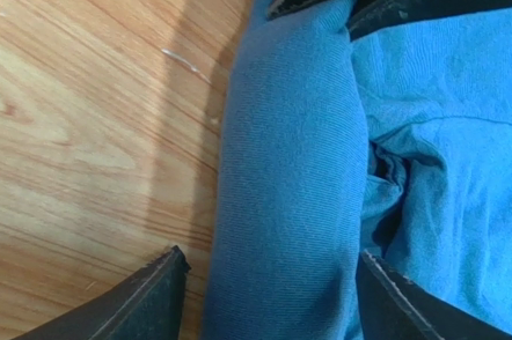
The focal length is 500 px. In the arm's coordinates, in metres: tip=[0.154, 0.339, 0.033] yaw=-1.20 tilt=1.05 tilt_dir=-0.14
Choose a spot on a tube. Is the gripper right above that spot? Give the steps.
Tube: at (290, 282)
Spot straight below the gripper: (270, 268)
Offset right in the picture ≈ -0.004 m
Offset up in the picture ≈ -0.003 m
Picture right, in the arm's axes = (cos(yaw), sin(yaw)) = (cos(-1.20), sin(-1.20)) = (0.362, -0.932)
Picture up, in the arm's axes = (-sin(yaw), cos(yaw)) = (0.932, 0.362)
Move = offset right × picture right + offset up × picture up = -0.004 × (0.362, -0.932) + (-0.003) × (0.932, 0.362) = (-0.004, 0.003) m
New position = tip + move = (0.154, 0.339) + (-0.004, 0.003) = (0.150, 0.342) m
Distance to move = √((-0.004)² + 0.003²) = 0.005 m
Lined up (within 0.02 m)? 0.005 < 0.02, so yes
